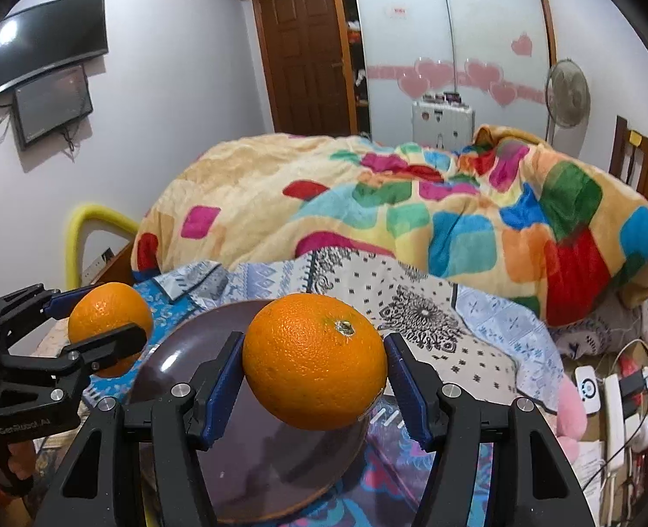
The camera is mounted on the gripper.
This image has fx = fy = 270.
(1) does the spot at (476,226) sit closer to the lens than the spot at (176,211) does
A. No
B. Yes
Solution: B
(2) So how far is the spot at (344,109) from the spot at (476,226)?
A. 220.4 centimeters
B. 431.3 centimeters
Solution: A
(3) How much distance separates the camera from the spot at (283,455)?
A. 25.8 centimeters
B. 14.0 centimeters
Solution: B
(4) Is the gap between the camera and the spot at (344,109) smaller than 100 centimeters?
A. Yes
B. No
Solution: B
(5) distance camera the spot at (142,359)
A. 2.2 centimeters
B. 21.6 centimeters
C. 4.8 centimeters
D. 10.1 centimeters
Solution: B
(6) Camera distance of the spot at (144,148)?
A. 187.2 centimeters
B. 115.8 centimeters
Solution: B
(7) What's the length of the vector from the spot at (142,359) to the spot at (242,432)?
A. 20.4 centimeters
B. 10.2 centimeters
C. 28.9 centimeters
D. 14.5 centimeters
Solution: D
